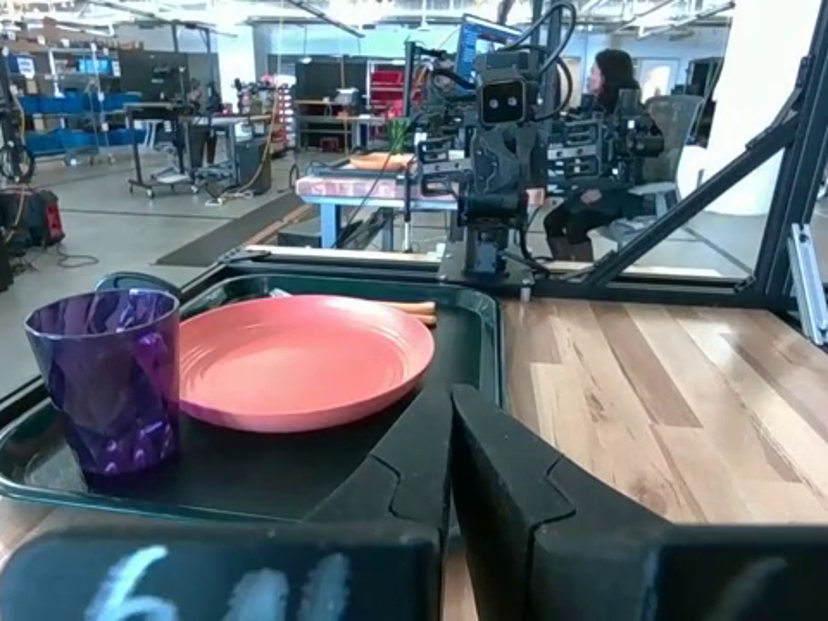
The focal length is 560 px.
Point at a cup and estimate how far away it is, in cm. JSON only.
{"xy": [106, 380], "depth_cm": 35.0}
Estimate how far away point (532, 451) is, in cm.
7.6
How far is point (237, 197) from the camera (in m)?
5.558
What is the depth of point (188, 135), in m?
5.314
